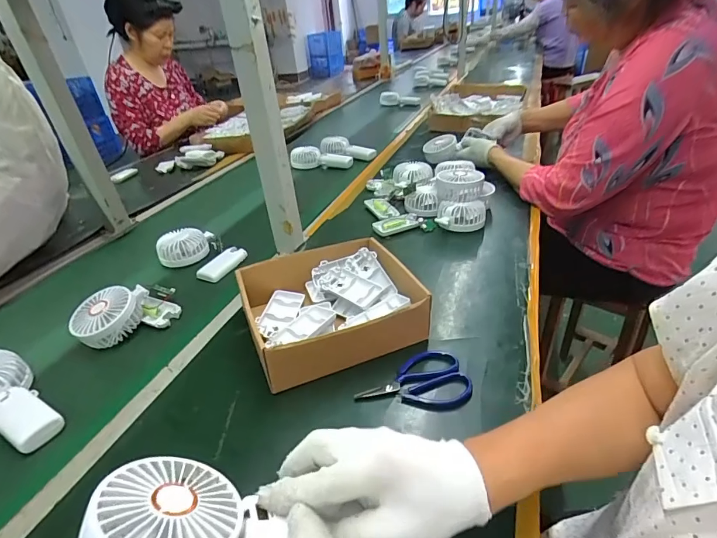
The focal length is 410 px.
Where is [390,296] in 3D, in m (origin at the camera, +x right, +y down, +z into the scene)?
(0.043, 0.037, 0.556)

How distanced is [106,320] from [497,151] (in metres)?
0.872

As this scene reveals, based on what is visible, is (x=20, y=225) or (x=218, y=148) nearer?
(x=20, y=225)

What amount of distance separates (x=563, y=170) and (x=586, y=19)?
0.251 meters

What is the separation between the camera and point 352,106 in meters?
1.970

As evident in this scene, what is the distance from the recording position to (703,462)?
0.225m

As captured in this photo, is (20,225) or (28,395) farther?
(20,225)

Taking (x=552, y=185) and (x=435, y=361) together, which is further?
(x=552, y=185)

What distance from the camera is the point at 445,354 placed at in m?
0.495

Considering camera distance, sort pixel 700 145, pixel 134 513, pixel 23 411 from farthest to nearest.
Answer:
pixel 700 145 → pixel 23 411 → pixel 134 513

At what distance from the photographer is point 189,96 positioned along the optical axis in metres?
1.564

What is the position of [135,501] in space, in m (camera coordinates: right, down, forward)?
(-0.132, 0.138, 0.242)

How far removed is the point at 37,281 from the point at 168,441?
53.3 centimetres

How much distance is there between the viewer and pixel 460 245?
73.2cm

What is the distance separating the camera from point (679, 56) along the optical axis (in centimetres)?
60.0

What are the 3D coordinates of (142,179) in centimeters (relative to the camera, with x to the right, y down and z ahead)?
(-63.4, -26.3, 119.8)

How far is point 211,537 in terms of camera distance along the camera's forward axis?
0.241 metres

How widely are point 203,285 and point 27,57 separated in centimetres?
47.6

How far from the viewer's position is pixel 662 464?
0.833 feet

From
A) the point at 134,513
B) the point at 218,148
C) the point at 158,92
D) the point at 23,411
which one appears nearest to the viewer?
the point at 134,513

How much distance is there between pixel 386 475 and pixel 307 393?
0.647 feet

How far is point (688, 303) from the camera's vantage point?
283 millimetres

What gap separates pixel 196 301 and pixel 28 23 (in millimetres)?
524
